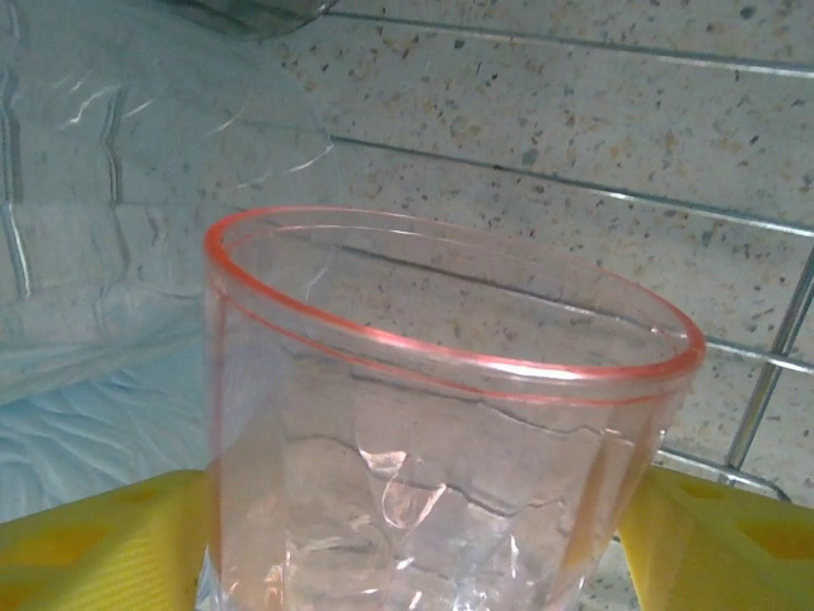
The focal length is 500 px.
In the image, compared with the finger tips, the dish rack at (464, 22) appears higher.
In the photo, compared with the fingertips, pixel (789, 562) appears lower.
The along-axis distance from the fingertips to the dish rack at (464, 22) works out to 0.097 m.
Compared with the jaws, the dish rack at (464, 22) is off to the right.
